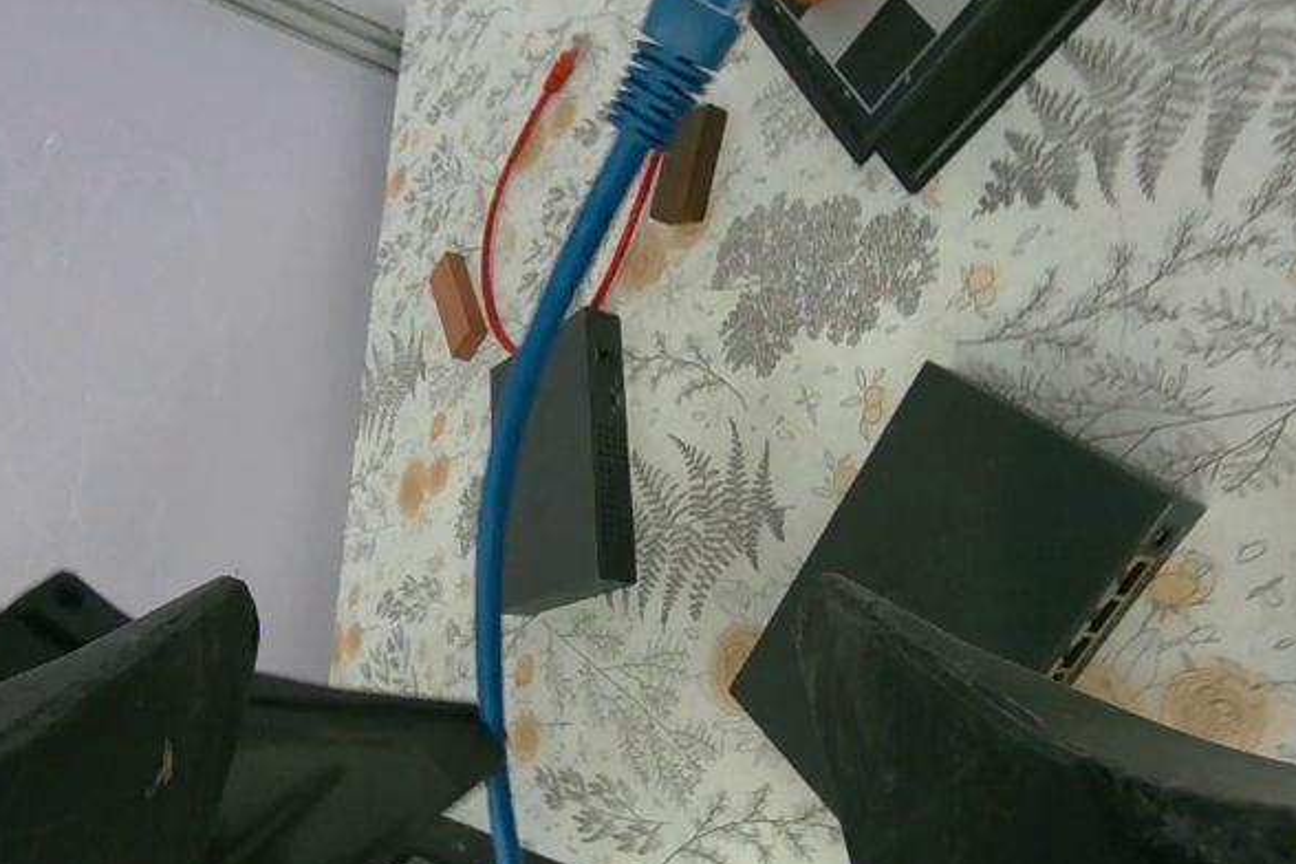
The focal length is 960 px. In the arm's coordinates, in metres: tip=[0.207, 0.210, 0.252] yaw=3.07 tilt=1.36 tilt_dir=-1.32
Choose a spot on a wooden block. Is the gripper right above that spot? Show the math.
Wooden block: pixel (688, 173)
Spot straight below the gripper: (1216, 684)
Offset right in the picture ≈ -0.184 m
Offset up in the picture ≈ 0.279 m
Picture right, in the arm's axes = (cos(yaw), sin(yaw)) = (cos(3.07), sin(3.07)) = (-0.997, 0.072)
Picture up, in the arm's axes = (-sin(yaw), cos(yaw)) = (-0.072, -0.997)
Move = offset right × picture right + offset up × picture up = -0.184 × (-0.997, 0.072) + 0.279 × (-0.072, -0.997) = (0.163, -0.291) m
Goal = tip + move = (0.207, 0.210) + (0.163, -0.291) = (0.370, -0.081) m
Distance to move = √(0.163² + (-0.291)²) = 0.334 m
Lined up (within 0.02 m)? 0.334 ≥ 0.02, so no
